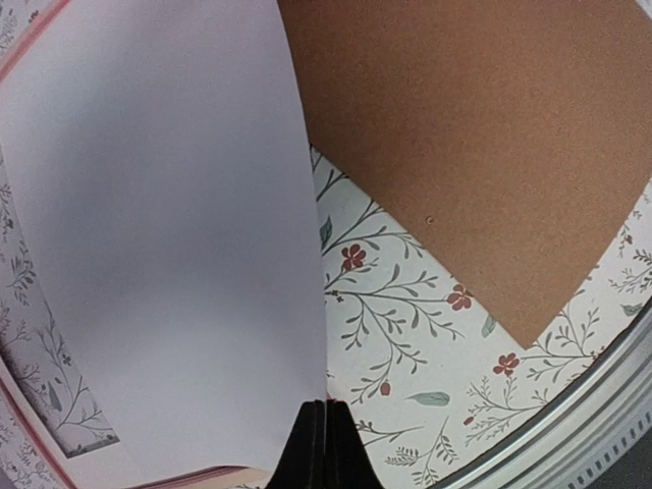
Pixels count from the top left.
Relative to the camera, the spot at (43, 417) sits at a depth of 248 mm.
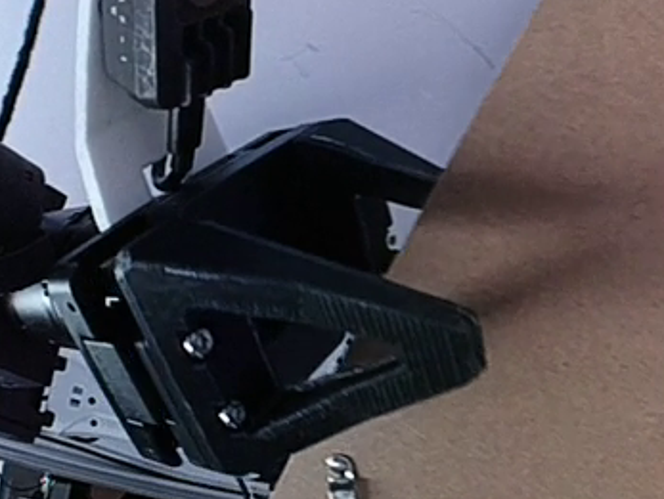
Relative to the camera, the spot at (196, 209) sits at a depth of 163 mm.
